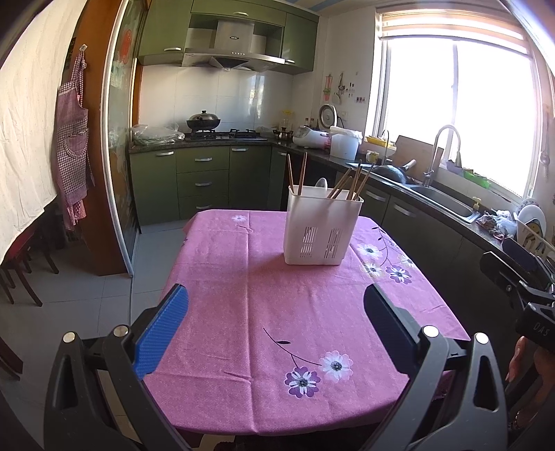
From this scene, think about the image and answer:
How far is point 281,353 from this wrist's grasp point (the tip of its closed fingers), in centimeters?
20.1

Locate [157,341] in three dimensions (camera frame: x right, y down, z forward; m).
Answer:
(-0.050, 0.048, 0.071)

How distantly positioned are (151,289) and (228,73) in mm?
2182

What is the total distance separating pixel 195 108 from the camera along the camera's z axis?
1.865 metres

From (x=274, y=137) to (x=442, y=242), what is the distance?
1930mm

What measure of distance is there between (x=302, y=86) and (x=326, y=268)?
232.0 centimetres

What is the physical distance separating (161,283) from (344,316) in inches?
51.10

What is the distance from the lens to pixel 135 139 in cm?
139.8

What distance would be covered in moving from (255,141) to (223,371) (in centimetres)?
184.9

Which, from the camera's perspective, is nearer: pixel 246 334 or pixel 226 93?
pixel 246 334

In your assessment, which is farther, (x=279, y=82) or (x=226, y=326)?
(x=279, y=82)

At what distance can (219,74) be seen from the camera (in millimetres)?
1789

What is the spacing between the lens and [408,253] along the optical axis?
0.843 metres

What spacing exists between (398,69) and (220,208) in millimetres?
2093

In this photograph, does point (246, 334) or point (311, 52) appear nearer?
point (246, 334)

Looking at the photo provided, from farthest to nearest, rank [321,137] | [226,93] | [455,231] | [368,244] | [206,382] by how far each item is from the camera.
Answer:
[226,93]
[321,137]
[455,231]
[368,244]
[206,382]

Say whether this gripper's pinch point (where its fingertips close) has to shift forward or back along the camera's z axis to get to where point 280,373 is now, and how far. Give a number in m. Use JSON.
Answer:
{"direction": "forward", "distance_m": 0.108}

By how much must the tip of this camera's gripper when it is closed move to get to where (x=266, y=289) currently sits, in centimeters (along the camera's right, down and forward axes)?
(-1.7, 7.9, 25.4)

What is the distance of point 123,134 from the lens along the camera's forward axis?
3.996 feet

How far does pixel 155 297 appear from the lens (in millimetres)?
1143

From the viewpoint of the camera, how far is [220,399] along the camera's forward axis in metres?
0.193

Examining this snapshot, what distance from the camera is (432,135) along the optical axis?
3.766 ft

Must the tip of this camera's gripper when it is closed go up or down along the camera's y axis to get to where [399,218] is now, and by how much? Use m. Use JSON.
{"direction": "up", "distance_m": 0.077}

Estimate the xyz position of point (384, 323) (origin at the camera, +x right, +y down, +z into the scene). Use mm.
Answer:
(49, 44, 81)

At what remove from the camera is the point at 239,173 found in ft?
6.210

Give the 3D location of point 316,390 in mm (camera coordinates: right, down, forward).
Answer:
(53, 214, 216)

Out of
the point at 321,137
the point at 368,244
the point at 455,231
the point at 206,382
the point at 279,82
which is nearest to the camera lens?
the point at 206,382
